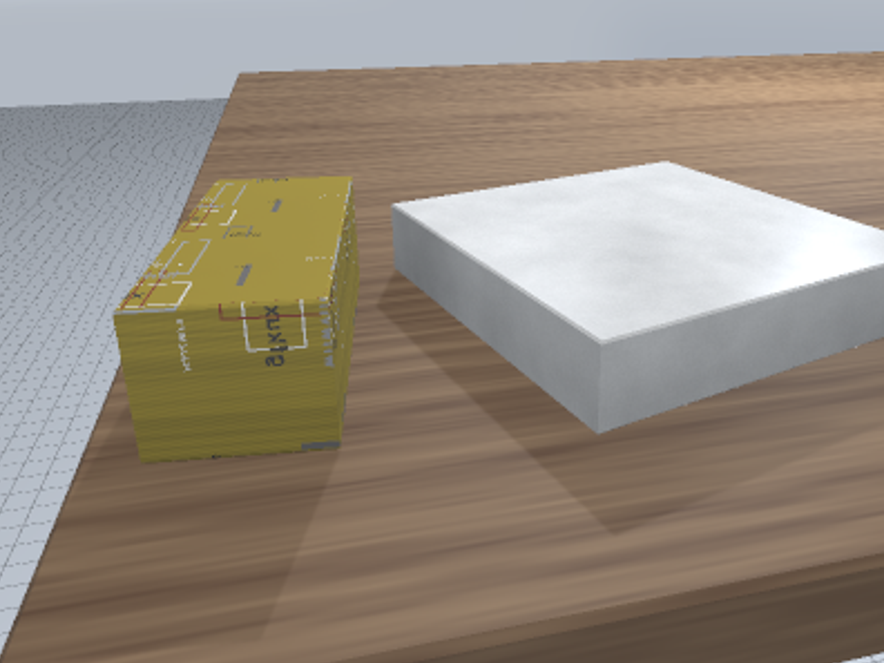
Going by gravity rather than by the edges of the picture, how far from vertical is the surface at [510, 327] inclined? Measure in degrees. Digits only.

0

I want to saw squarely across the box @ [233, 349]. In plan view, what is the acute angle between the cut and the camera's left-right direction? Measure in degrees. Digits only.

2

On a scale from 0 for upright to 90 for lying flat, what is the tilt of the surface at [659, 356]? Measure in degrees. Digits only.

0

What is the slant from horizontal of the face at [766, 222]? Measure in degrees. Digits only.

0

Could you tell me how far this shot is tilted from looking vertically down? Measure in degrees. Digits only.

64

